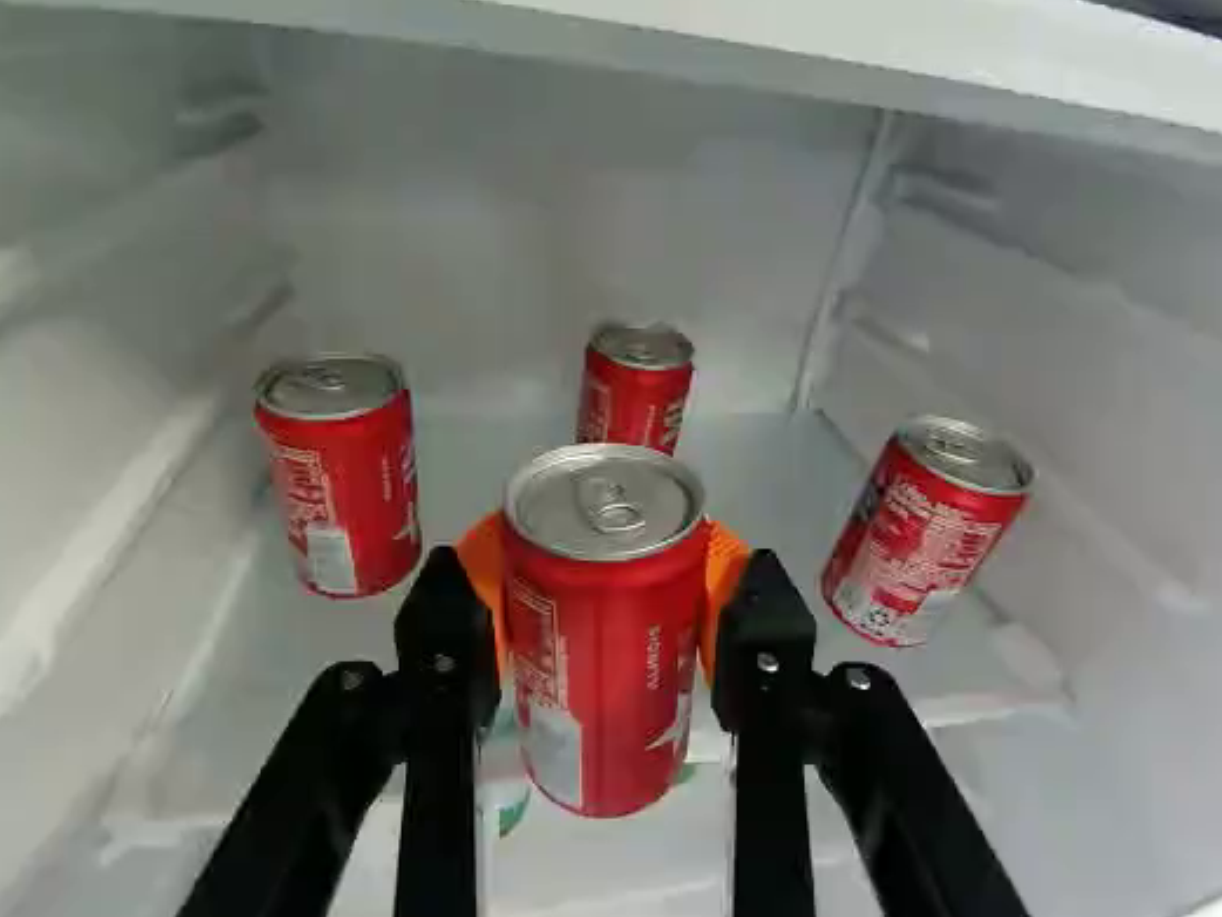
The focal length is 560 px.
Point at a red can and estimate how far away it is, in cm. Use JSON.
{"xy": [331, 413], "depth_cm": 20.9}
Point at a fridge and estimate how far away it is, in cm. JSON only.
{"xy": [951, 19], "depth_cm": 9.6}
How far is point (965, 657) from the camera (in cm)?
27.5
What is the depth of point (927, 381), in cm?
34.3
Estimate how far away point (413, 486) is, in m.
0.256
